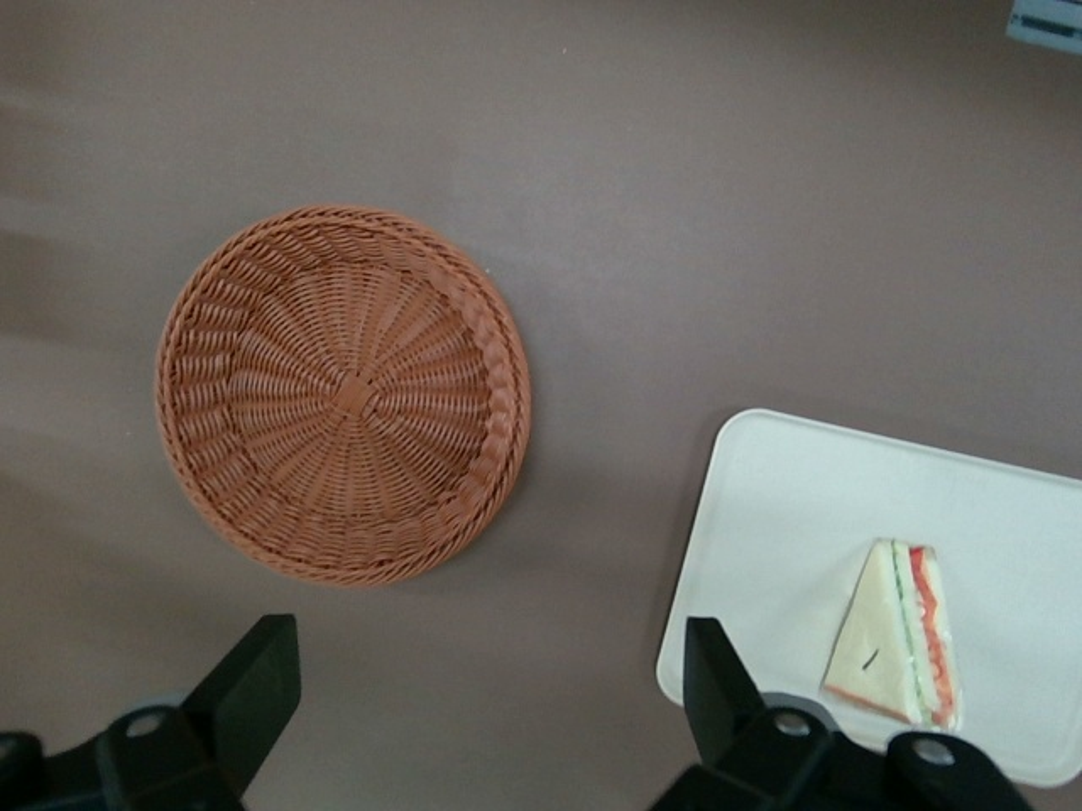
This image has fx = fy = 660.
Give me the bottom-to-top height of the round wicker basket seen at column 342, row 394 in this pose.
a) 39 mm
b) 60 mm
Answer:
b
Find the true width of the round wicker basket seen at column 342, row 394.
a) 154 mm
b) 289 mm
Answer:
b
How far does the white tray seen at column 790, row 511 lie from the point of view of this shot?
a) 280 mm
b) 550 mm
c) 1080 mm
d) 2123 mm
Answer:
b
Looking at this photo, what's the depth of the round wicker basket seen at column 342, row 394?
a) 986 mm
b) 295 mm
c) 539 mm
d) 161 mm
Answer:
c
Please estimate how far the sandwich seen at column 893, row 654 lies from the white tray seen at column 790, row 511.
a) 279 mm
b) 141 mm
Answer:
b
